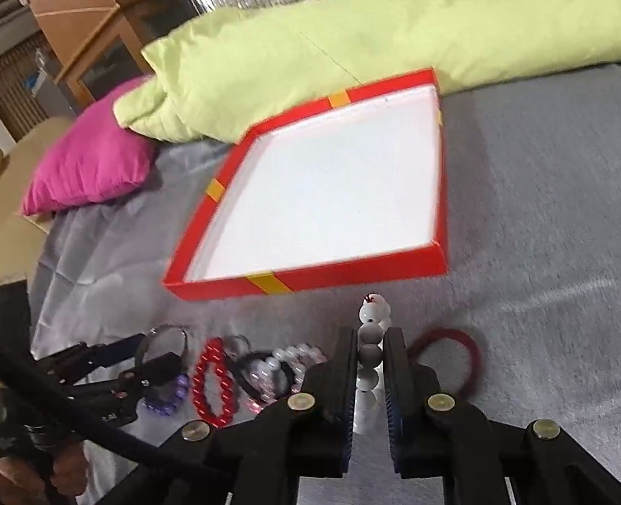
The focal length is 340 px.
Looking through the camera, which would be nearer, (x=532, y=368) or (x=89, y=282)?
(x=532, y=368)

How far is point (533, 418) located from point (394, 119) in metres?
0.318

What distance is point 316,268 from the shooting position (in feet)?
0.751

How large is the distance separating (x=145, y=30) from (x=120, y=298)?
852 millimetres

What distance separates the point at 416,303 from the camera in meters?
0.200

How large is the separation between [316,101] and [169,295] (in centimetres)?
29.6

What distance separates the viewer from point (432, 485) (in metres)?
0.132

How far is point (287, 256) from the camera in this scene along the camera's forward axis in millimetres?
285

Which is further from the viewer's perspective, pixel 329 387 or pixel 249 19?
pixel 249 19

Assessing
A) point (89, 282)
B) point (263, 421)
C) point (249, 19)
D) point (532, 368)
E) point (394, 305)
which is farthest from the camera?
point (89, 282)

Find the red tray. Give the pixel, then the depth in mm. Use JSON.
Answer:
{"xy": [304, 282], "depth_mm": 246}

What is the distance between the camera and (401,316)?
0.654ft

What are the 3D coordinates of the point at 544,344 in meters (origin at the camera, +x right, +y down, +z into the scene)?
(0.120, 0.049, 0.143)

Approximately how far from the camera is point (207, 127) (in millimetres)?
483

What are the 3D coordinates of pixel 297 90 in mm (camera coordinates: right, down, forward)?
(-24, -214, 419)

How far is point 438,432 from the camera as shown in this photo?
66 millimetres

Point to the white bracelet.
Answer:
[370,355]

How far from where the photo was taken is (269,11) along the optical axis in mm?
440

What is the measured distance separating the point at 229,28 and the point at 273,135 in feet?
0.761
